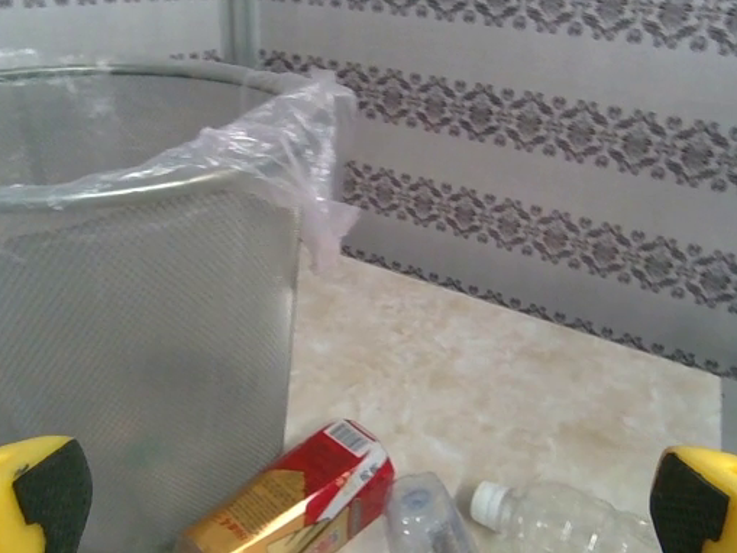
### Need the closer of the spot at (106,164) and the spot at (390,254) to the camera.
spot at (106,164)

### I need to know: is the spot at (503,274) over 59 centimeters from the camera?
yes

### Give me the depth of the spot at (672,459). (Unit: centimetres) Leave out the unit.
9.0

